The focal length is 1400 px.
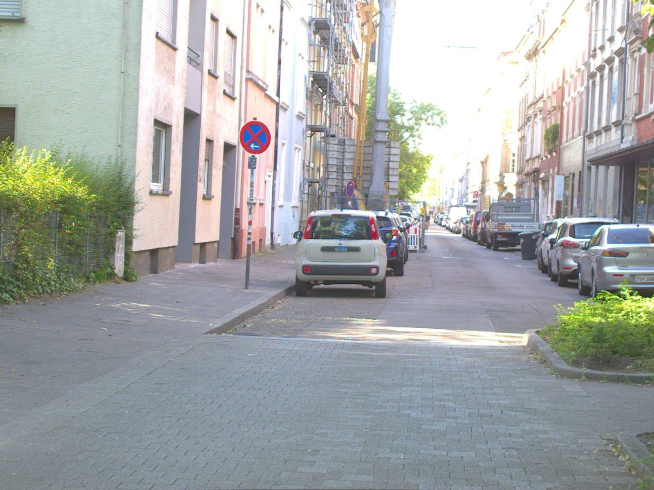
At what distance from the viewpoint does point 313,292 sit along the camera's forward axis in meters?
24.7

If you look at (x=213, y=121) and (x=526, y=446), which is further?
(x=213, y=121)

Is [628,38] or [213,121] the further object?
[628,38]

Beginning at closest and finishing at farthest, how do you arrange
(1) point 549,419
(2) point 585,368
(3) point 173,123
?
(1) point 549,419 → (2) point 585,368 → (3) point 173,123

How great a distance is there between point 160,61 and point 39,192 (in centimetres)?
696

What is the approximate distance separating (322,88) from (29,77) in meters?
32.1

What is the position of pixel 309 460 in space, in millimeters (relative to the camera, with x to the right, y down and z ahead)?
(-100, 1196, 7812)

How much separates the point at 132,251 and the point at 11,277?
6088 millimetres

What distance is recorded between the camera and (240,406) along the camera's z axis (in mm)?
9798

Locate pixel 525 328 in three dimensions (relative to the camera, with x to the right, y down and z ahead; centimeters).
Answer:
(264, 111, 1862)

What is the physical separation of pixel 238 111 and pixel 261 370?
22.6 m

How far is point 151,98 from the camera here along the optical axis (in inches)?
925

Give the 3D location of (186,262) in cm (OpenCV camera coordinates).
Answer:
(-281, 35, 2792)

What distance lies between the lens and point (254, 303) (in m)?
20.6

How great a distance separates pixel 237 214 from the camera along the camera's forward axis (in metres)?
36.5

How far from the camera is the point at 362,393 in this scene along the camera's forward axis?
10669 millimetres

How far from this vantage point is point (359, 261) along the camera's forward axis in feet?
79.7

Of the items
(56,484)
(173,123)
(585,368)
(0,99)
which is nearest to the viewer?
(56,484)

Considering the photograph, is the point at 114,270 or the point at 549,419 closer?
the point at 549,419

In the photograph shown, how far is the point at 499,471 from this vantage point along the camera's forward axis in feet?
24.8

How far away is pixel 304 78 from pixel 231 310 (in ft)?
104

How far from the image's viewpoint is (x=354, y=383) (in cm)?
1121

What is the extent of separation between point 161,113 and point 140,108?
2.95ft
